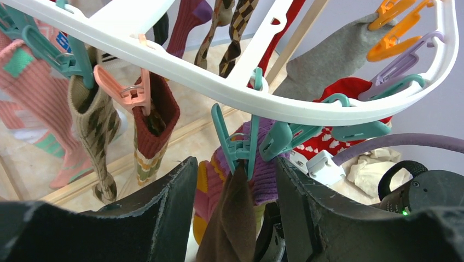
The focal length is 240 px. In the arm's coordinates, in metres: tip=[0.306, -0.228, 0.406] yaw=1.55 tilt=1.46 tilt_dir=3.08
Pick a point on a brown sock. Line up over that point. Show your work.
Brown sock: at (232, 218)
Spot straight below the gripper: (177, 246)
Gap right in the image ≈ 0.010 m
Gap up in the image ≈ -0.024 m, after correcting for the viewing angle (in raw pixels, the point is above the landing spot)
Image right, in the arm's axes = (cos(yaw), sin(yaw)) = (cos(1.55), sin(1.55)) = (0.021, 1.000)
Image up, in the arm's axes = (-sin(yaw), cos(yaw)) = (-1.000, 0.021)
Move = gap right * image right + gap up * image up = 0.010 * (0.021, 1.000) + (-0.024) * (-1.000, 0.021) = (0.024, 0.009) m
New position = tip + move = (0.306, -0.228) + (0.024, 0.009) = (0.330, -0.219) m
Length of the move = sqrt(0.024^2 + 0.009^2) = 0.026 m
Lined up to begin with (within 0.02 m)? 0.026 >= 0.02, so no
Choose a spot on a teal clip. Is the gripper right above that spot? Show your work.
Teal clip: at (239, 150)
Spot straight below the gripper: (177, 246)
Gap right in the image ≈ 0.008 m
Gap up in the image ≈ 0.018 m
Image right, in the arm's axes = (cos(yaw), sin(yaw)) = (cos(1.55), sin(1.55)) = (0.021, 1.000)
Image up, in the arm's axes = (-sin(yaw), cos(yaw)) = (-1.000, 0.021)
Move = gap right * image right + gap up * image up = 0.008 * (0.021, 1.000) + 0.018 * (-1.000, 0.021) = (-0.018, 0.008) m
New position = tip + move = (0.306, -0.228) + (-0.018, 0.008) = (0.288, -0.220) m
Length of the move = sqrt((-0.018)^2 + 0.008^2) = 0.01970 m
Lined up (within 0.02 m)? 0.01970 < 0.02, so yes
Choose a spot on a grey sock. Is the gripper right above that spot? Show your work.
Grey sock: at (328, 60)
Spot straight below the gripper: (177, 246)
Gap right in the image ≈ 0.155 m
Gap up in the image ≈ 0.207 m
Image right, in the arm's axes = (cos(yaw), sin(yaw)) = (cos(1.55), sin(1.55)) = (0.021, 1.000)
Image up, in the arm's axes = (-sin(yaw), cos(yaw)) = (-1.000, 0.021)
Move = gap right * image right + gap up * image up = 0.155 * (0.021, 1.000) + 0.207 * (-1.000, 0.021) = (-0.204, 0.159) m
New position = tip + move = (0.306, -0.228) + (-0.204, 0.159) = (0.102, -0.069) m
Length of the move = sqrt((-0.204)^2 + 0.159^2) = 0.259 m
Lined up (within 0.02 m)? 0.259 >= 0.02, so no
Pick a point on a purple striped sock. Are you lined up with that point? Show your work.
Purple striped sock: at (265, 174)
Spot straight below the gripper: (177, 246)
Gap right in the image ≈ 0.031 m
Gap up in the image ≈ 0.005 m
Image right, in the arm's axes = (cos(yaw), sin(yaw)) = (cos(1.55), sin(1.55)) = (0.021, 1.000)
Image up, in the arm's axes = (-sin(yaw), cos(yaw)) = (-1.000, 0.021)
Move = gap right * image right + gap up * image up = 0.031 * (0.021, 1.000) + 0.005 * (-1.000, 0.021) = (-0.004, 0.031) m
New position = tip + move = (0.306, -0.228) + (-0.004, 0.031) = (0.302, -0.197) m
Length of the move = sqrt((-0.004)^2 + 0.031^2) = 0.031 m
Lined up (within 0.02 m)? 0.031 >= 0.02, so no
